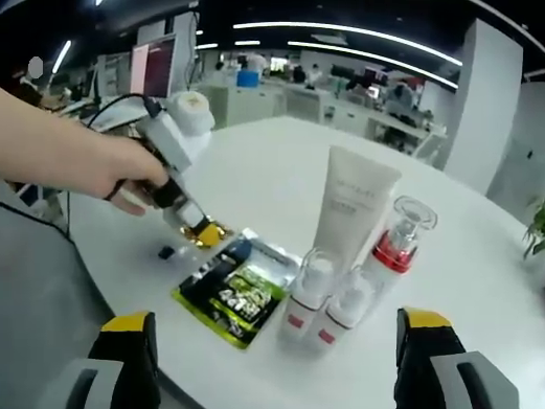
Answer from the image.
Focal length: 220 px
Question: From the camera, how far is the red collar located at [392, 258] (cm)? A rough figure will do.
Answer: roughly 15 centimetres

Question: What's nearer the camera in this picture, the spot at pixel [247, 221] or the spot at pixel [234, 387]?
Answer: the spot at pixel [234, 387]

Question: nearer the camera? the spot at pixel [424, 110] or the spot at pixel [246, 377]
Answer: the spot at pixel [246, 377]

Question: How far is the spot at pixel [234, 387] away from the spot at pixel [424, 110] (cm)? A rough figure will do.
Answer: roughly 482 centimetres

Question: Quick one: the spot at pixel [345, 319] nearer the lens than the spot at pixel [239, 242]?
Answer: yes

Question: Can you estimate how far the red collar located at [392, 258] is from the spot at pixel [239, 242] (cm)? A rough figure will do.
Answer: roughly 23 centimetres

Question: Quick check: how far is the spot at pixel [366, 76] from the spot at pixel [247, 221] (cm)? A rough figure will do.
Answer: roughly 456 centimetres

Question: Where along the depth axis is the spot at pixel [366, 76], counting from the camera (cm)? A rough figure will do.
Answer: roughly 361 centimetres

